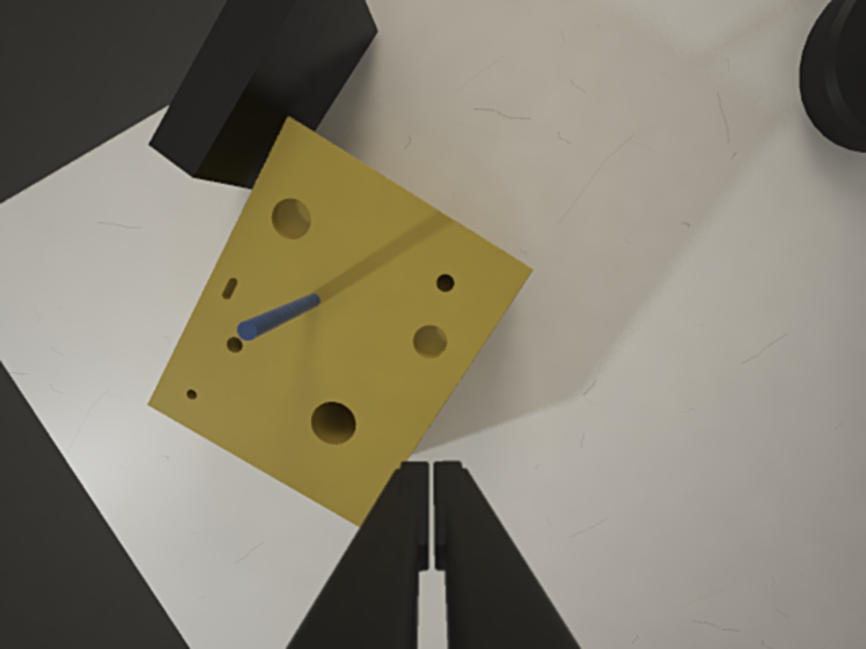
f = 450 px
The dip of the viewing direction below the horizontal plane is 78°.
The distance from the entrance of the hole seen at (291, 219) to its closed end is 6 mm.
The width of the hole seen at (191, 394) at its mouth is 5 mm.
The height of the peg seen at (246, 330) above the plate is 66 mm.
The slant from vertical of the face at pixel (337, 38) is 0°.
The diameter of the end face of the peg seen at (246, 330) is 7 mm.
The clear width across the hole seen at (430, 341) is 16 mm.
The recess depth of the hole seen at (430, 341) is 6 mm.
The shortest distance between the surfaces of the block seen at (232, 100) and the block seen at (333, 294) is 12 mm.
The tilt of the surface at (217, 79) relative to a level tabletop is 0°.
